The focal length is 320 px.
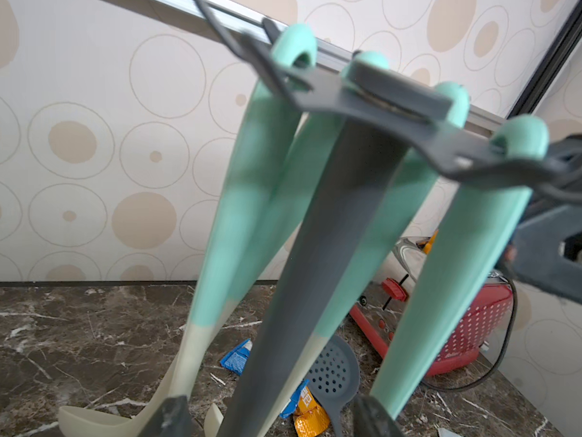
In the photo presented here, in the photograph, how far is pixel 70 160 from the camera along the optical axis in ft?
1.461

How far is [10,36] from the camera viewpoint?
13.92 inches

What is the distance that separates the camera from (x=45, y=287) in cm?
46.8

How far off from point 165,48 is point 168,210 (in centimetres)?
23.8

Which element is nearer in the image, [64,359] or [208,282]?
[208,282]

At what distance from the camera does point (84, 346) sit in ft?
1.367

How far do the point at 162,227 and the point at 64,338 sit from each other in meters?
0.214

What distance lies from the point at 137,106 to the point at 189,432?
0.459 m

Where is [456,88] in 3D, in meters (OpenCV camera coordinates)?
(0.049, -0.036, 0.101)

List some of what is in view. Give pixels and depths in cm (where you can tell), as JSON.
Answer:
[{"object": "rack", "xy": [310, 264]}, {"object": "toaster", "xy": [475, 324], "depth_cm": 60.0}]

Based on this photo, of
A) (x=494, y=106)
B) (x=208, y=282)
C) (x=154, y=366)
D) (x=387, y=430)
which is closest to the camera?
(x=387, y=430)

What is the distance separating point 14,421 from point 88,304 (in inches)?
6.83

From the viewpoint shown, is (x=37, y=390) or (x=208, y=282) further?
(x=37, y=390)

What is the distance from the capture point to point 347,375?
1.726 feet

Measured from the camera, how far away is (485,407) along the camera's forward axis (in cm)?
62.1

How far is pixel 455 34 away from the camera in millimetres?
624

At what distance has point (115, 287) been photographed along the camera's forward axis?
51.9 centimetres

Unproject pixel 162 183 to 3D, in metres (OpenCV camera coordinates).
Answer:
(-0.215, -0.053, 0.525)
